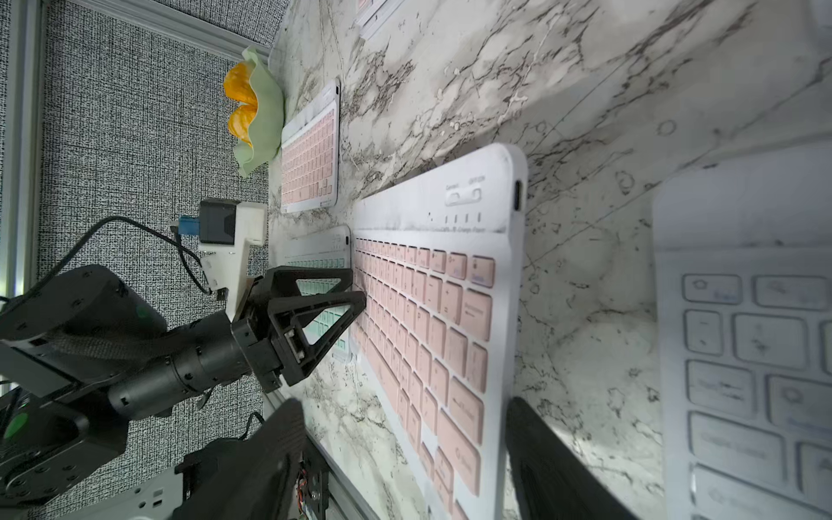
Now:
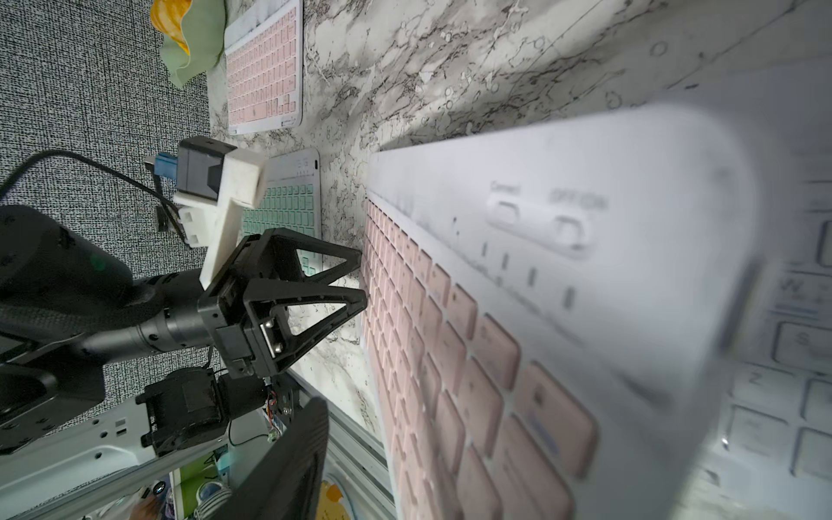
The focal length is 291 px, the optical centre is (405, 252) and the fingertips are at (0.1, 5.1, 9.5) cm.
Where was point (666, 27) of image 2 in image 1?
[671, 106]
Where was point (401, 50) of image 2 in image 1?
[417, 139]
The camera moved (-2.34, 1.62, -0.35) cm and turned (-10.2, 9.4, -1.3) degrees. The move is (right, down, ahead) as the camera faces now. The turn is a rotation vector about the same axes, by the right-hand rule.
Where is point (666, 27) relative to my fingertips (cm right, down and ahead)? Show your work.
In image 1: (671, 106)
Lens distortion: small
Without the rotation = (671, 106) rotated by (10.2, -9.4, 1.3) degrees = (619, 65)
Disparity in x = 619 − 666 = -47 px
Pixels from centre = 619 − 405 = 214 px
Depth = (focal length × move right − pixels from centre × move ahead) / disparity = (291 × (-2.34) − 214 × (-0.35)) / (-47) = (-680.94 − (-74.9)) / (-47) = -606.04 / (-47) = 12.9 cm
Right of the camera ≈ 11.7 cm
Down from the camera ≈ -9.3 cm
Offset = (right, down, depth) − fingertips = (11.7, -9.3, 12.9) − (0.1, 5.1, 9.5) = (11.6, -14.4, 3.4) cm
If I closed now, would that point be between the fingertips? no
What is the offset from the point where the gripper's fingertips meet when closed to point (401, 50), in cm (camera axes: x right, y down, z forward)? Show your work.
In image 1: (417, 139)
Lens distortion: small
Without the rotation = (417, 139) rotated by (10.2, -9.4, 1.3) degrees = (371, 73)
Disparity in x = 371 − 401 = -30 px
Pixels from centre = 371 − 405 = -34 px
Depth = (focal length × move right − pixels from centre × move ahead) / disparity = (291 × (-2.34) − (-34) × (-0.35)) / (-30) = (-680.94 − 11.9) / (-30) = -692.84 / (-30) = 23.1 cm
Right of the camera ≈ -0.3 cm
Down from the camera ≈ -15.0 cm
Offset = (right, down, depth) − fingertips = (-0.3, -15.0, 23.1) − (0.1, 5.1, 9.5) = (-0.4, -20.1, 13.6) cm
If I closed now, would that point be between the fingertips? no
